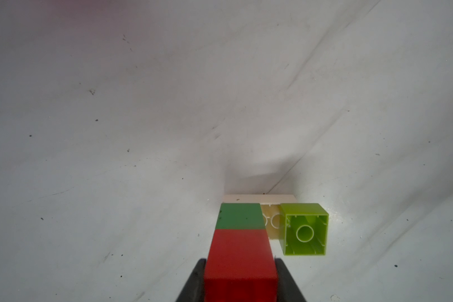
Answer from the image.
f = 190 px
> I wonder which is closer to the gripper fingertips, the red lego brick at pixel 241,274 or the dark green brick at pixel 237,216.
the red lego brick
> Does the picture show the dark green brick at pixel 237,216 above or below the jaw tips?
above
